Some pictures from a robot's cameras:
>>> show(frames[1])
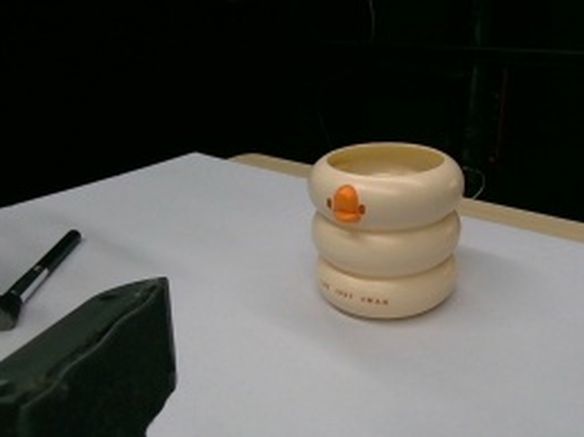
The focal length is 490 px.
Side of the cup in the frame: right.
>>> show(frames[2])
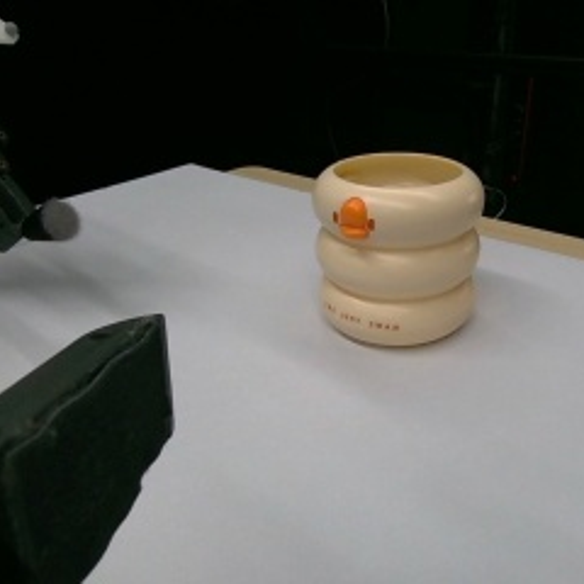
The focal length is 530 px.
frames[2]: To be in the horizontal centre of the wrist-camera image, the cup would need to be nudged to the left.
